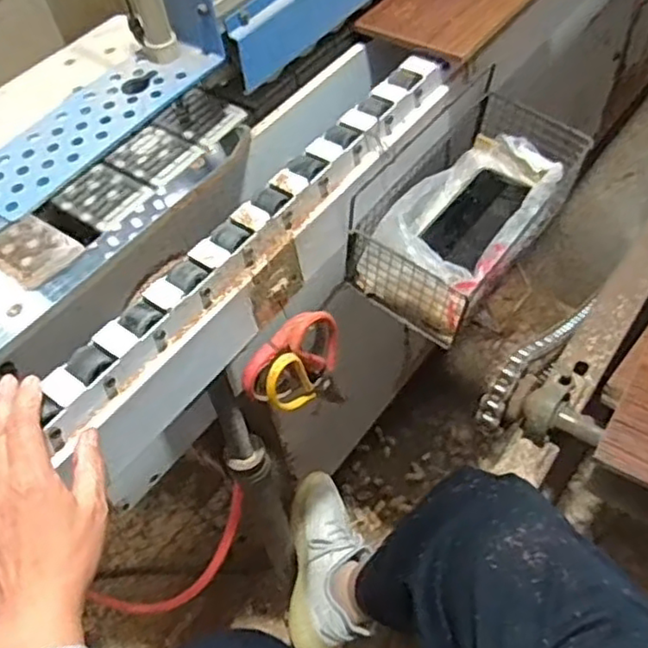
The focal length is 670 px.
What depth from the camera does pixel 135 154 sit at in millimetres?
621

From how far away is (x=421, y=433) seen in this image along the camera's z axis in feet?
4.810

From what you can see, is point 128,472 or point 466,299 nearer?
point 466,299

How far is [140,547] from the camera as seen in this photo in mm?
1369

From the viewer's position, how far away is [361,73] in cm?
72.8

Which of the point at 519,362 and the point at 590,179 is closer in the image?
the point at 519,362

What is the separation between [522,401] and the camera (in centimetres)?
72.1

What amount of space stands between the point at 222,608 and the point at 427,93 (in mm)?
1011

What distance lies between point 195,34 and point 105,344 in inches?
11.30

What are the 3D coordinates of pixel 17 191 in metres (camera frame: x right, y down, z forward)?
(-0.228, -0.098, 0.503)

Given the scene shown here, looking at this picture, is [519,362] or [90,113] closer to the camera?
[90,113]

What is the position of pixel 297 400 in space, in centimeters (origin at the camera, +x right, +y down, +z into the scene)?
(-2.7, 7.8, 67.0)

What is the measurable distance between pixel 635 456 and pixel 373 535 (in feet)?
2.655

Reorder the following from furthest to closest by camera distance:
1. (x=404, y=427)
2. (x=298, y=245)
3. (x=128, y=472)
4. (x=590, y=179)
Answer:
(x=590, y=179)
(x=404, y=427)
(x=128, y=472)
(x=298, y=245)

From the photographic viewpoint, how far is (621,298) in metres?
0.848

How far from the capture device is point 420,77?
0.655m

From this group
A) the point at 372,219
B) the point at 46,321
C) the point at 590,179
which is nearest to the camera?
the point at 46,321

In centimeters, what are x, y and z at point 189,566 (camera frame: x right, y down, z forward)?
(-27.3, 49.3, 134.6)

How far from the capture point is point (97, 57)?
0.682 metres

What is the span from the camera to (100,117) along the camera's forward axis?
54.4 cm

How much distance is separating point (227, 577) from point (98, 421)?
37.68 inches

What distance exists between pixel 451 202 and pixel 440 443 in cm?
81.6

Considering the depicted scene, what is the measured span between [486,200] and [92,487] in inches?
21.59
